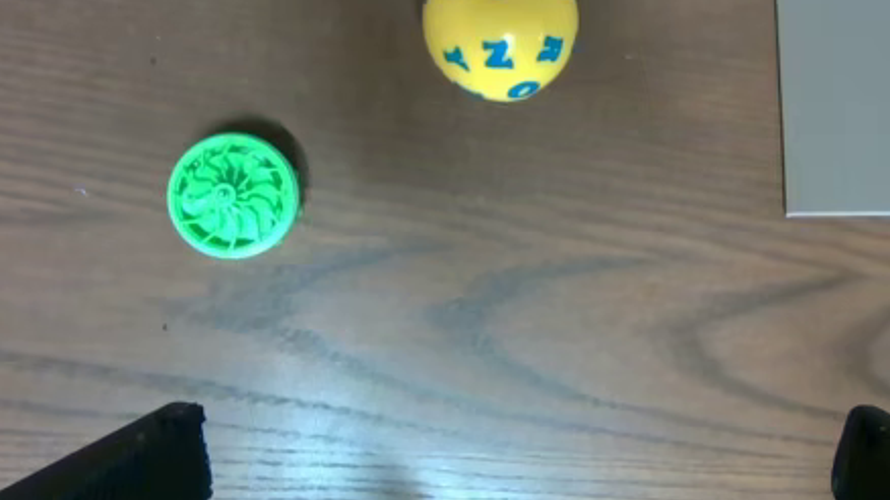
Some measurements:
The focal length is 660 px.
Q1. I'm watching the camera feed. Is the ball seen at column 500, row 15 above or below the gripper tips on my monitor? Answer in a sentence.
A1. The ball seen at column 500, row 15 appears above the gripper tips in the picture.

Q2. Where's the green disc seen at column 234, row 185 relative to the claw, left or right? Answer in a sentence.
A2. To reach the green disc seen at column 234, row 185, the hand has to go left.

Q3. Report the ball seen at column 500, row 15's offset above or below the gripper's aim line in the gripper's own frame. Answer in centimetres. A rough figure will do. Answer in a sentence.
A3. In the gripper's own frame, the vertical correction needed to align with the ball seen at column 500, row 15 is 3 cm up.

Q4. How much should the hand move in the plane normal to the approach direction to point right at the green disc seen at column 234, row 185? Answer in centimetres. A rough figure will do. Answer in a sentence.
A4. To line the gripper up with the green disc seen at column 234, row 185 in its own frame, it should move 11 cm left and 4 cm down.

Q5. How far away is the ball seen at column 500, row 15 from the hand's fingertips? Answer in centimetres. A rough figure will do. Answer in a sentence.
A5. The distance from the fingertips to the ball seen at column 500, row 15 is 19 cm.

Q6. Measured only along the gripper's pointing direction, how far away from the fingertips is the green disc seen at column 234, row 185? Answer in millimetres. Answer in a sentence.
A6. The gripper's remaining advance to be level with the green disc seen at column 234, row 185 is 175 mm.

